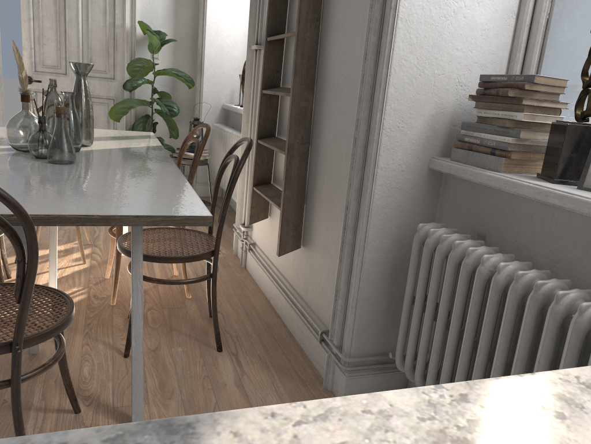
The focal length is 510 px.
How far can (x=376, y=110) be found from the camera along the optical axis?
172 cm

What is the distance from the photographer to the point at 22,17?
5.01m

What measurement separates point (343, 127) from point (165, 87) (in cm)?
373

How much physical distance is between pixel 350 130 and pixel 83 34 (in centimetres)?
415

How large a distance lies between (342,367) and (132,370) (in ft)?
2.46

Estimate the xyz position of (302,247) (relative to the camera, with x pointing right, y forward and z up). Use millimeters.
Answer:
(31, 2402, -97)

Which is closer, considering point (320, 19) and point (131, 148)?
point (320, 19)

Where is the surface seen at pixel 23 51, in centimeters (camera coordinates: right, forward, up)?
(-271, 509, 174)

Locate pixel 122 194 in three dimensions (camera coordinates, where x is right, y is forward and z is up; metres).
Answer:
(-0.52, 1.55, 0.10)

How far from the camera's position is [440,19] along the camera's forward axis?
65.3 inches

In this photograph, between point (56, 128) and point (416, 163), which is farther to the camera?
point (56, 128)

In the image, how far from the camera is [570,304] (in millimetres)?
1144

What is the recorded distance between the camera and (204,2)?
4.86m

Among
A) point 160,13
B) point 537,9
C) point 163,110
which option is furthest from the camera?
point 160,13

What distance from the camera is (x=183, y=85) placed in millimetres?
5279

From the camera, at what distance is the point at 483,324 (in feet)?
4.48

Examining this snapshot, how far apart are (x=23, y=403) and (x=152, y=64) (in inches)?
147

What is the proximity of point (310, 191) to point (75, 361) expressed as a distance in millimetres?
1207

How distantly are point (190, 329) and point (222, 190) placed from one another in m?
3.03

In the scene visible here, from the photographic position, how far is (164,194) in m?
1.60

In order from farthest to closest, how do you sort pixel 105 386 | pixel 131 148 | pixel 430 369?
pixel 131 148 > pixel 105 386 > pixel 430 369

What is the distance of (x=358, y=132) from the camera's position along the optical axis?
1.78m

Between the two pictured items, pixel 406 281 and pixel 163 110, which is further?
pixel 163 110
